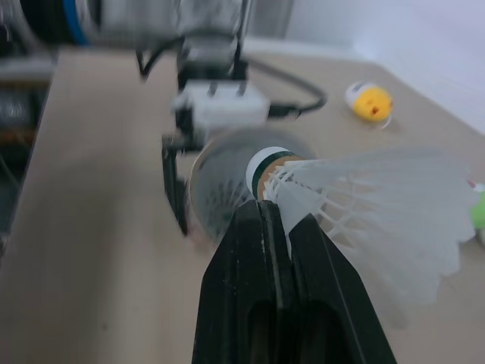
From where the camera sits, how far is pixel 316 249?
65mm

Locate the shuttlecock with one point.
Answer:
(364, 205)

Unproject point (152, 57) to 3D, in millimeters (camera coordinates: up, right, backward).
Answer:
(115, -84, -275)

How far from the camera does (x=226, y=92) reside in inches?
8.33

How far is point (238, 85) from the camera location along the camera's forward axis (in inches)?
8.93

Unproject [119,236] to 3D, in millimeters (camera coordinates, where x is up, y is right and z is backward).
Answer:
(-52, -119, -284)

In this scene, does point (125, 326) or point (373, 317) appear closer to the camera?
point (373, 317)

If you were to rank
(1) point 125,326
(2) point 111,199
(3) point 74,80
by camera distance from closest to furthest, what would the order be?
(1) point 125,326
(2) point 111,199
(3) point 74,80

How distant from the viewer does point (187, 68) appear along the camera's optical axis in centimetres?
25.9

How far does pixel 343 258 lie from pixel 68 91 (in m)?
0.500

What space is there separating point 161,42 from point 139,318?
9.06 inches

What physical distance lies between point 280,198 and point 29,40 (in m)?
0.292

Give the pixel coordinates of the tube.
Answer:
[221, 190]

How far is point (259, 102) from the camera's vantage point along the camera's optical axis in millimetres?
203

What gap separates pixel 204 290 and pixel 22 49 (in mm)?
328

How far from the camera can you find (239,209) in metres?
0.078

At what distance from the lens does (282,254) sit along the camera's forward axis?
0.064 metres

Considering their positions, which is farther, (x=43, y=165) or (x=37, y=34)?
(x=43, y=165)

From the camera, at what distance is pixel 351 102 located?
0.547 meters
